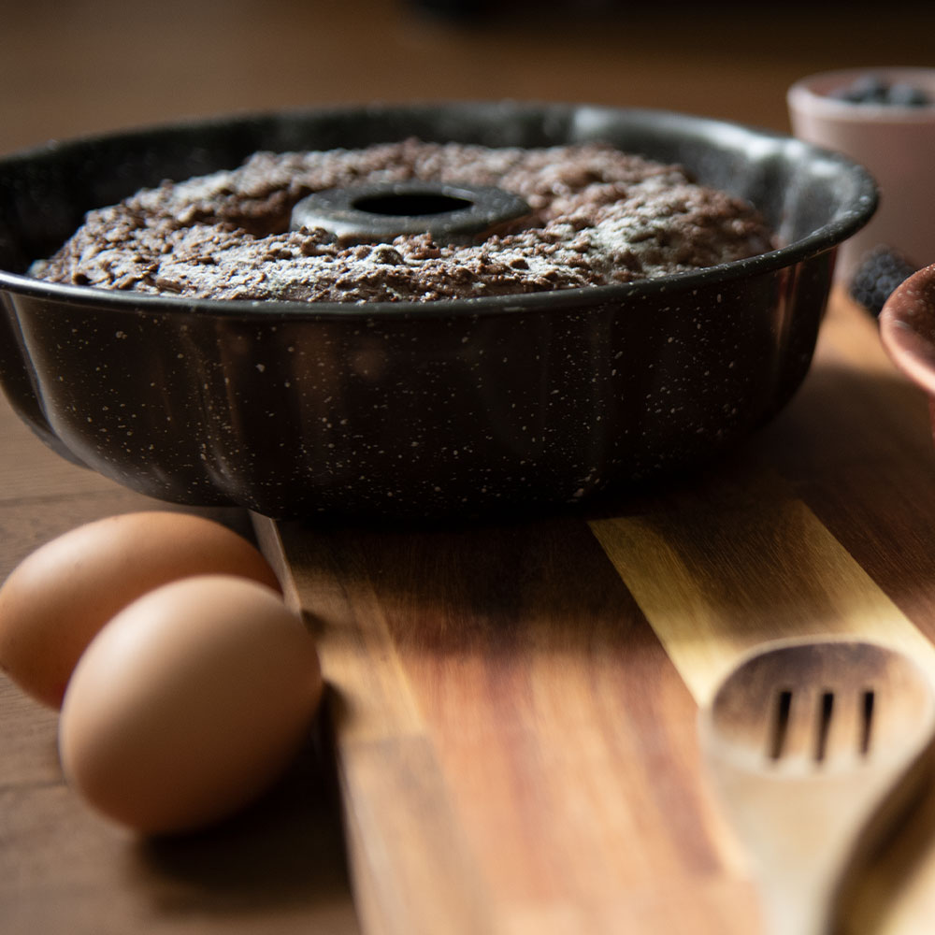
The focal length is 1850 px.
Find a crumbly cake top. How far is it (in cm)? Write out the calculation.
Position in the image: (311, 263)
Opposite edges: (36, 263), (760, 218)
Apparent size = √((760 - 36)² + (263 - 218)²) = 725 px
Physical size ≈ 18.5 cm
Depth = focal length · physical size / apparent size = 1850 · 18.5 / 725 = 47.2 cm
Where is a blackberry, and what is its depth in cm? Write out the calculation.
Position in the image: (879, 277)
Opposite edges: (857, 303), (899, 252)
Apparent size = √((899 - 857)² + (303 - 252)²) = 66 px
Physical size ≈ 2.0 cm
Depth = focal length · physical size / apparent size = 1850 · 2.0 / 66 = 56.1 cm
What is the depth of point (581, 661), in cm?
41.1
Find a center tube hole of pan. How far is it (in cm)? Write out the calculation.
Position in the image: (409, 204)
Opposite edges: (352, 204), (472, 203)
Apparent size = √((472 - 352)² + (204 - 203)²) = 120 px
Physical size ≈ 3.3 cm
Depth = focal length · physical size / apparent size = 1850 · 3.3 / 120 = 50.9 cm
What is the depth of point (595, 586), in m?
0.437
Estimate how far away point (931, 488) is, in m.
0.477
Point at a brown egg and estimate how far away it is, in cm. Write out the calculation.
Position in the image: (188, 704)
Opposite edges: (85, 798), (289, 611)
Apparent size = √((289 - 85)² + (798 - 611)²) = 277 px
Physical size ≈ 5.6 cm
Depth = focal length · physical size / apparent size = 1850 · 5.6 / 277 = 37.4 cm
